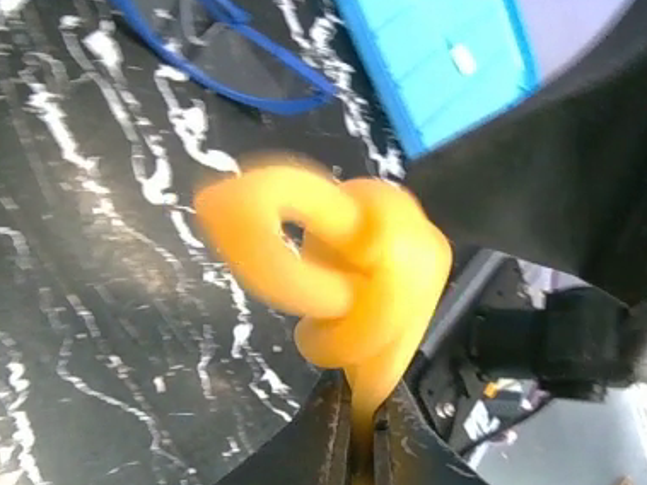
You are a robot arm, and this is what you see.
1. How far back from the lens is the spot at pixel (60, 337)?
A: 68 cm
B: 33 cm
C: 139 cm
B
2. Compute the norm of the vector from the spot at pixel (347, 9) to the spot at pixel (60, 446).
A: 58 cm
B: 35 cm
B
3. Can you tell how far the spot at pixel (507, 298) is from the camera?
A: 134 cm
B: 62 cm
B
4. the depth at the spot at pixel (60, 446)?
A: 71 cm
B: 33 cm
B
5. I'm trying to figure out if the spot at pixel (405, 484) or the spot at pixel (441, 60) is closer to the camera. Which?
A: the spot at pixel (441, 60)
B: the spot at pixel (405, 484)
B
